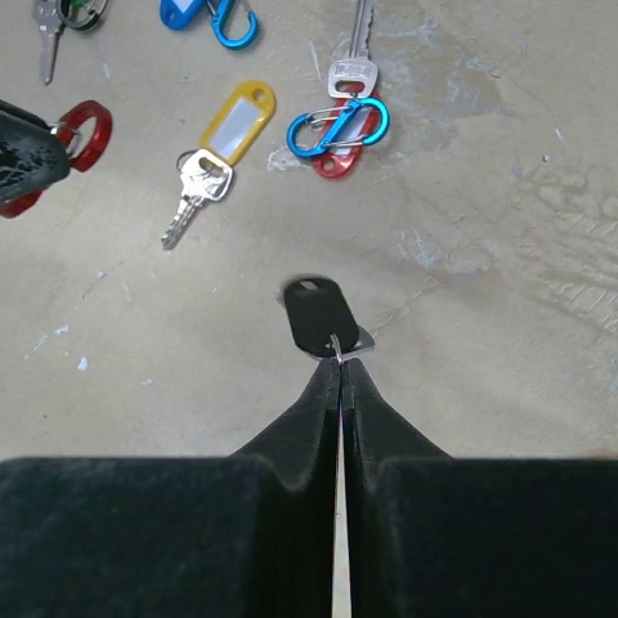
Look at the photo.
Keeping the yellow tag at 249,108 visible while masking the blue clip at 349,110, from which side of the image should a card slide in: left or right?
right
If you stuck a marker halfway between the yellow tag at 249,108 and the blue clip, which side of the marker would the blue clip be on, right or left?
right
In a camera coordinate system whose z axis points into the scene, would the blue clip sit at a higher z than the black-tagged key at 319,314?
yes
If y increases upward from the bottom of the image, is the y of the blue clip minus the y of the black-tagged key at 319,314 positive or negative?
positive
